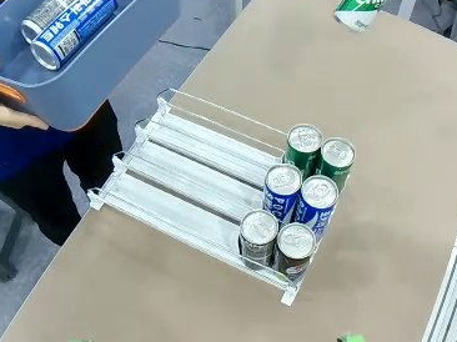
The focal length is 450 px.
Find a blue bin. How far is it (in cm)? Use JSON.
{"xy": [64, 97], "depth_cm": 50.1}
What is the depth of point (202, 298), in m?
0.690
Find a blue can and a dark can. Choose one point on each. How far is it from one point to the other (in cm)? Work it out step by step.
Blue can: at (95, 4), depth ≈ 56.0 cm
Dark can: at (295, 240), depth ≈ 59.2 cm
Offset in the image plane ≈ 42.1 cm
Depth offset = 59.2 − 56.0 = 3.2 cm
Straight-line distance = √(offset in the image plane² + depth offset²) = √(42.1² + 3.2²) = 42.2 cm
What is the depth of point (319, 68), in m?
0.889
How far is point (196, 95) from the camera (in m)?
0.865
